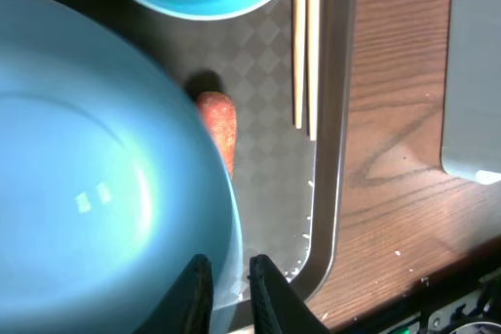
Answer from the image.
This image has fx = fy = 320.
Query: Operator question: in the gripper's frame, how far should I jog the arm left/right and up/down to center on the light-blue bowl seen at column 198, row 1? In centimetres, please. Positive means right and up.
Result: (-1.3, 7.3)
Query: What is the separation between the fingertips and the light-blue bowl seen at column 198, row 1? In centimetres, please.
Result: 12.4
